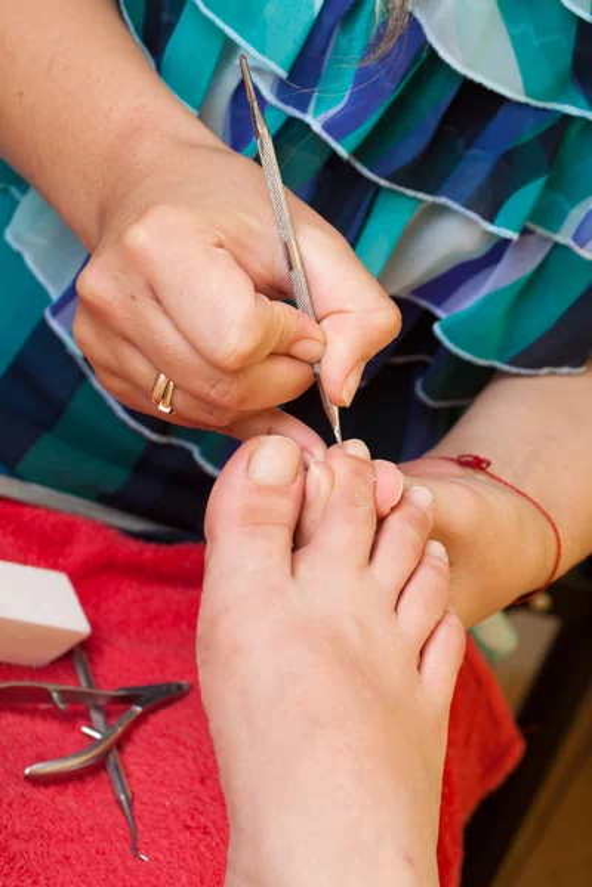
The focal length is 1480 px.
Operator: I'm curious how wide the metal nail tool @ (284, 229) is.
Robot: 0.5 centimeters
